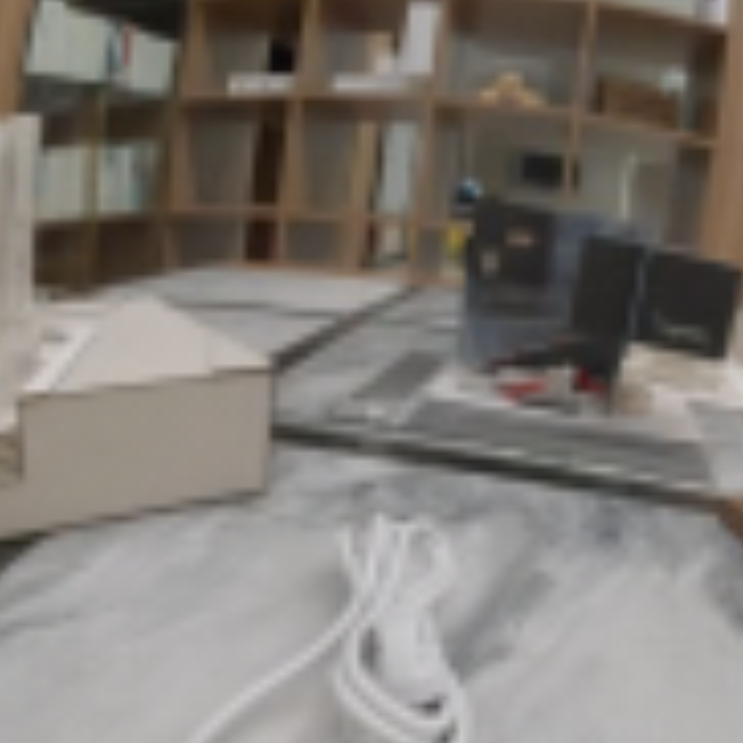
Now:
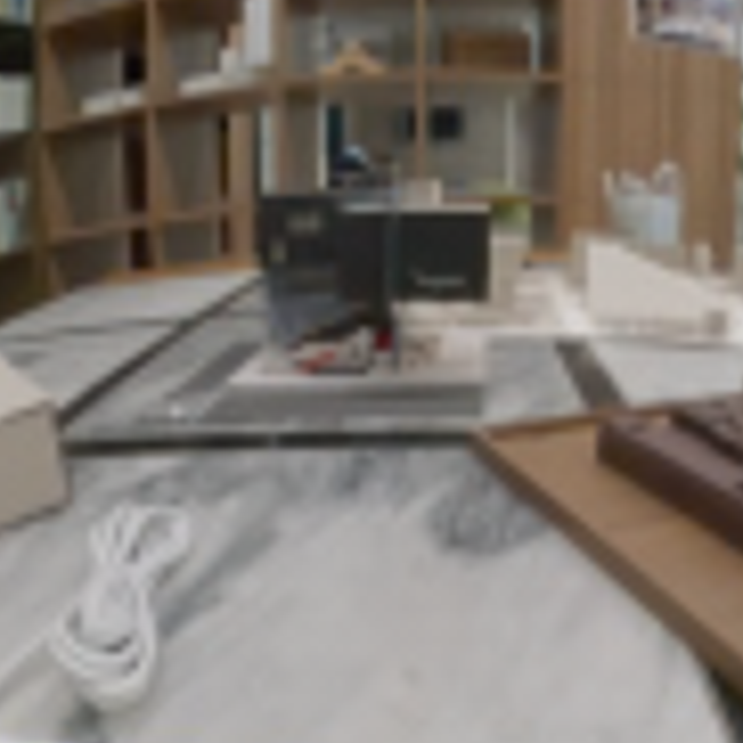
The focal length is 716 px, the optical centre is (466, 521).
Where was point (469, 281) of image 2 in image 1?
[709, 336]
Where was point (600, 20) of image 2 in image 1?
out of view
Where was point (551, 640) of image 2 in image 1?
out of view
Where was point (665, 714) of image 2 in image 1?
out of view
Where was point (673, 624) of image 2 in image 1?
out of view
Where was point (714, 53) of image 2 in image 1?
out of view
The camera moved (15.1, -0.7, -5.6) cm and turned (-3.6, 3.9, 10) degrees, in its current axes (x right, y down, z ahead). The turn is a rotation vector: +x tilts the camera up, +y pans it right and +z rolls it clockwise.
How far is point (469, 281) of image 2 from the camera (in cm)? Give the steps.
In image 1: (709, 336)
Lens distortion: too large to triangulate
Depth by eye ≈ 69.8 cm
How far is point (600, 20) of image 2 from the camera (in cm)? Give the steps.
In image 1: out of view, so can't triangulate
Depth by eye ≈ 225.3 cm
